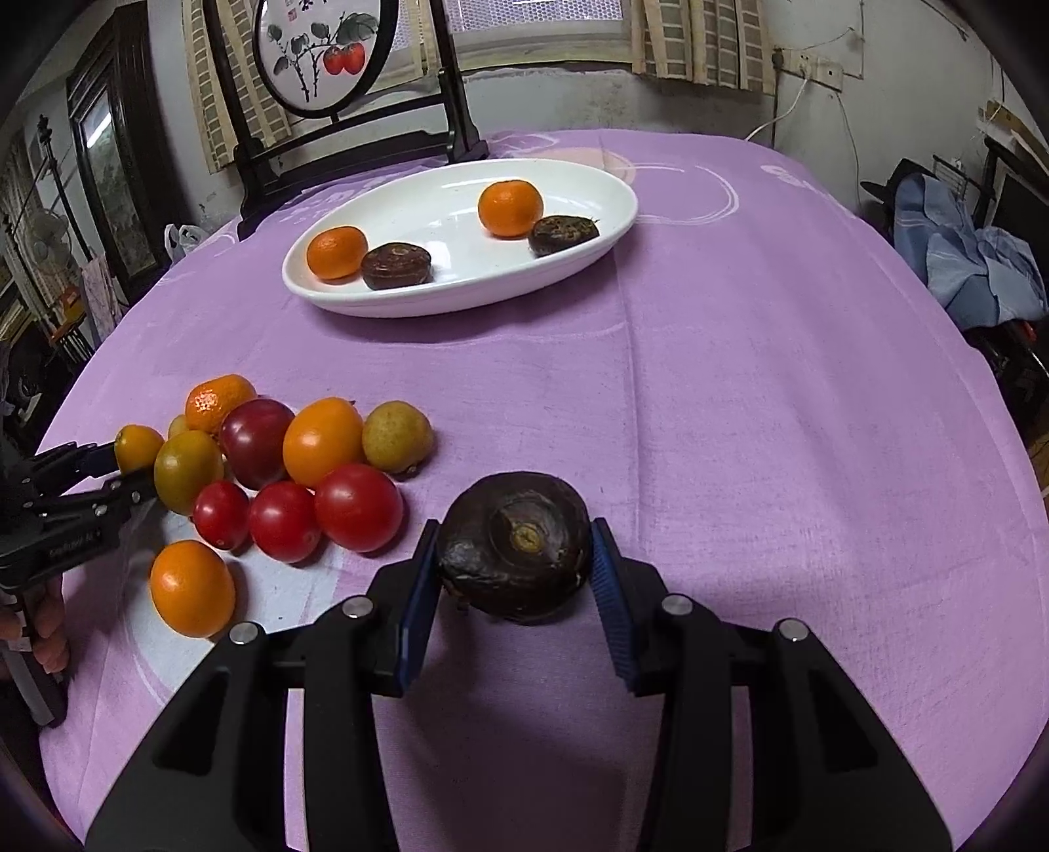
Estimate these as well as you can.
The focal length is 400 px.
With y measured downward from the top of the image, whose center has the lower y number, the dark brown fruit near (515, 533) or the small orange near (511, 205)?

The small orange.

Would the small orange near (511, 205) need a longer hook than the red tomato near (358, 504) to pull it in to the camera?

Yes.

